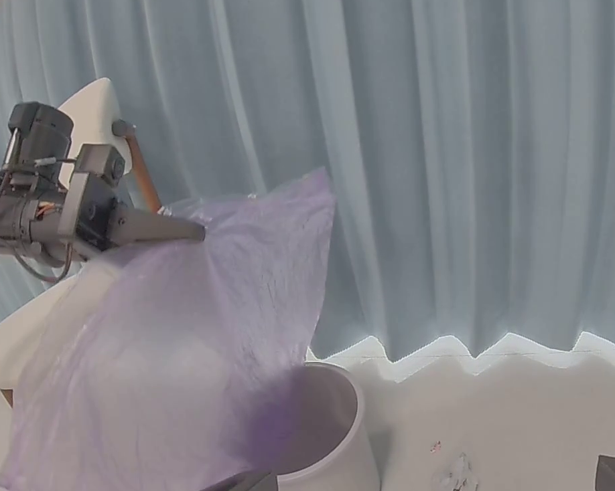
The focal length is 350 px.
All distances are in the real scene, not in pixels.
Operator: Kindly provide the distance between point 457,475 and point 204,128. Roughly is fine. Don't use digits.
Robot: Eighty-five centimetres
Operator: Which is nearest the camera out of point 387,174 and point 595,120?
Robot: Point 595,120
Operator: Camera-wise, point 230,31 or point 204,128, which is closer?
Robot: Point 230,31
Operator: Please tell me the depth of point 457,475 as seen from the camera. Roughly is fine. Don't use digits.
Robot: Forty-seven centimetres
